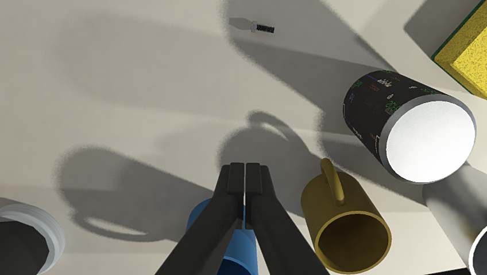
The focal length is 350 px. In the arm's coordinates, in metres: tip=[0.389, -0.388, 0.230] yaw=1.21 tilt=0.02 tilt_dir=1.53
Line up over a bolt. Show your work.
Bolt: at (261, 27)
Where the gripper would land: (241, 90)
Error right in the picture ≈ 0.018 m
Error up in the picture ≈ 0.061 m
Picture right, in the arm's axes = (cos(yaw), sin(yaw)) = (cos(1.21), sin(1.21)) = (0.353, 0.936)
Picture up, in the arm's axes = (-sin(yaw), cos(yaw)) = (-0.936, 0.353)
Move = error right * picture right + error up * picture up = 0.018 * (0.353, 0.936) + 0.061 * (-0.936, 0.353) = (-0.051, 0.038) m
Target = tip + move = (0.389, -0.388) + (-0.051, 0.038) = (0.338, -0.350) m
Distance to move = sqrt((-0.051)^2 + 0.038^2) = 0.064 m
Lined up before the move (within 0.02 m)? 0.064 >= 0.02, so no
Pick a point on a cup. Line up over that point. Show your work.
Cup: at (462, 213)
Where the gripper would land: (241, 90)
Error right in the picture ≈ 0.202 m
Error up in the picture ≈ -0.095 m
Picture right, in the arm's axes = (cos(yaw), sin(yaw)) = (cos(1.21), sin(1.21)) = (0.353, 0.936)
Picture up, in the arm's axes = (-sin(yaw), cos(yaw)) = (-0.936, 0.353)
Move = error right * picture right + error up * picture up = 0.202 * (0.353, 0.936) + (-0.095) * (-0.936, 0.353) = (0.160, 0.156) m
Target = tip + move = (0.389, -0.388) + (0.160, 0.156) = (0.549, -0.232) m
Distance to move = sqrt(0.160^2 + 0.156^2) = 0.223 m
Lined up before the move (within 0.02 m)? 0.223 >= 0.02, so no
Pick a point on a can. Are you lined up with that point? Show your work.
Can: at (410, 126)
Where the gripper would land: (241, 90)
Error right in the picture ≈ 0.124 m
Error up in the picture ≈ -0.001 m
Picture right, in the arm's axes = (cos(yaw), sin(yaw)) = (cos(1.21), sin(1.21)) = (0.353, 0.936)
Picture up, in the arm's axes = (-sin(yaw), cos(yaw)) = (-0.936, 0.353)
Move = error right * picture right + error up * picture up = 0.124 * (0.353, 0.936) + (-0.001) * (-0.936, 0.353) = (0.045, 0.116) m
Target = tip + move = (0.389, -0.388) + (0.045, 0.116) = (0.434, -0.272) m
Distance to move = sqrt(0.045^2 + 0.116^2) = 0.124 m
Lined up (within 0.02 m)? 0.124 >= 0.02, so no
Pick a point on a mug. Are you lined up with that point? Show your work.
Mug: at (347, 233)
Where the gripper would land: (241, 90)
Error right in the picture ≈ 0.120 m
Error up in the picture ≈ -0.158 m
Picture right, in the arm's axes = (cos(yaw), sin(yaw)) = (cos(1.21), sin(1.21)) = (0.353, 0.936)
Picture up, in the arm's axes = (-sin(yaw), cos(yaw)) = (-0.936, 0.353)
Move = error right * picture right + error up * picture up = 0.120 * (0.353, 0.936) + (-0.158) * (-0.936, 0.353) = (0.190, 0.057) m
Target = tip + move = (0.389, -0.388) + (0.190, 0.057) = (0.579, -0.331) m
Distance to move = sqrt(0.190^2 + 0.057^2) = 0.198 m
Lined up (within 0.02 m)? 0.198 >= 0.02, so no
